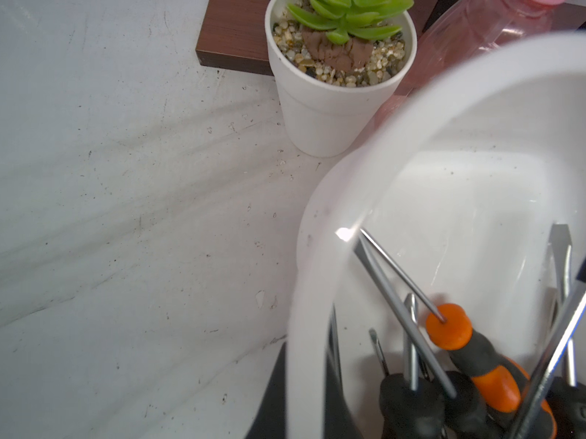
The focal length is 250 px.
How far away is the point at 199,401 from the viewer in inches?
6.58

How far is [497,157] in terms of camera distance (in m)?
0.10

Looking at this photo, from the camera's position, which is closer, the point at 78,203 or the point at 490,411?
the point at 490,411

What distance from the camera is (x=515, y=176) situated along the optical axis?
0.11 meters

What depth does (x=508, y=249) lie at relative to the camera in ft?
0.38

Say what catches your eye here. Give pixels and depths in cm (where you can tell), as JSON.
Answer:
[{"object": "succulent pot", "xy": [326, 114], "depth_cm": 15.7}, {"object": "storage box", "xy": [397, 125]}]

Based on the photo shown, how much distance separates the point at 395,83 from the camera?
138 millimetres

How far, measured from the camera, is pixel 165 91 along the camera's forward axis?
24.0cm

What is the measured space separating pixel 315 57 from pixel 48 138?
235 mm

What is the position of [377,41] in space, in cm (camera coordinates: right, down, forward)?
(5.6, -10.9, 15.7)

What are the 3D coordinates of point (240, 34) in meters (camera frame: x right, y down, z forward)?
(-0.051, -0.169, 0.242)

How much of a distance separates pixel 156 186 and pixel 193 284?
0.08 metres

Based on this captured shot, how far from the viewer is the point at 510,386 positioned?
0.11m

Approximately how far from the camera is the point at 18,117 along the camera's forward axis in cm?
22.7

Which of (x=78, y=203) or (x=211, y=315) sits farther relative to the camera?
(x=78, y=203)

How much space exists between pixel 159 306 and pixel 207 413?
0.244 ft

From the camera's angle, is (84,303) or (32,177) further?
(32,177)
